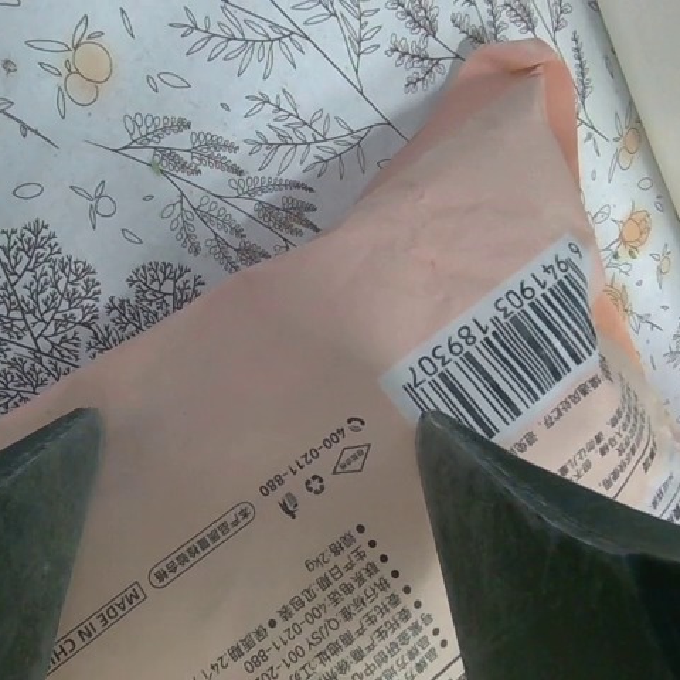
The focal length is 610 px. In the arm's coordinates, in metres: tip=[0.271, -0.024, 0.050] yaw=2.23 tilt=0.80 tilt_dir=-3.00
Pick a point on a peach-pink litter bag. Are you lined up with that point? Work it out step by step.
Peach-pink litter bag: pixel (255, 570)
Spot straight below the gripper: (255, 419)
Error right in the picture ≈ -0.007 m
Error up in the picture ≈ -0.031 m
Picture right, in the arm's axes = (cos(yaw), sin(yaw)) = (cos(2.23), sin(2.23)) = (-0.612, 0.790)
Picture up, in the arm's axes = (-sin(yaw), cos(yaw)) = (-0.790, -0.612)
Move = error right × picture right + error up × picture up = -0.007 × (-0.612, 0.790) + (-0.031) × (-0.790, -0.612) = (0.029, 0.013) m
New position = tip + move = (0.271, -0.024) + (0.029, 0.013) = (0.300, -0.011) m
Length of the move = √(0.029² + 0.013²) = 0.032 m
Lined up (within 0.02 m)? 0.032 ≥ 0.02, so no
